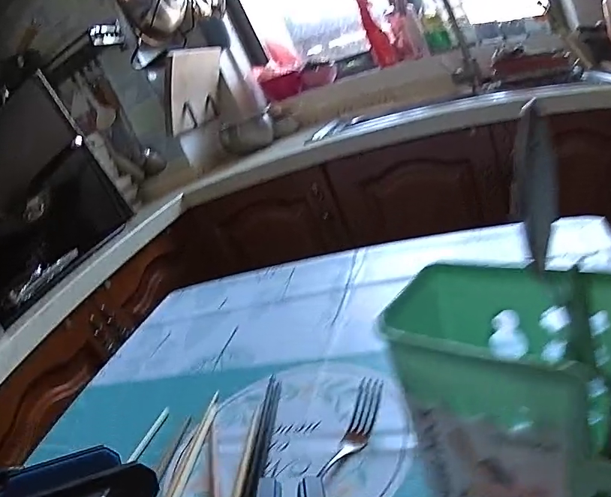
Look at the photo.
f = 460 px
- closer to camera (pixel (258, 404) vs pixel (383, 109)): pixel (258, 404)
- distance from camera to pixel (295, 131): 1437mm
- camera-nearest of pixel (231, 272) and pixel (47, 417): pixel (47, 417)
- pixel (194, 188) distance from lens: 1099mm
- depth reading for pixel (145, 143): 1248mm
